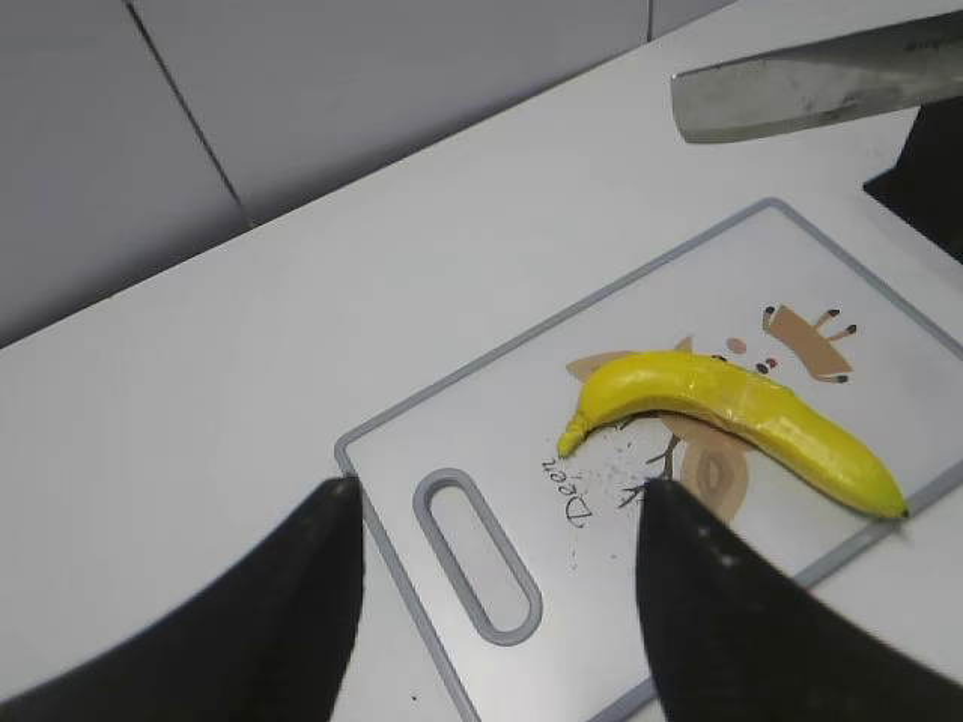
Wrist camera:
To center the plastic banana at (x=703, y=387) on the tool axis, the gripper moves 12 cm to the right and 11 cm down.
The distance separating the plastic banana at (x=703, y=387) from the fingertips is 34 cm.
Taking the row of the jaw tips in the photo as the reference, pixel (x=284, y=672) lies below it.
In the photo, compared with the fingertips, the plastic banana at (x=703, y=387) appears higher.
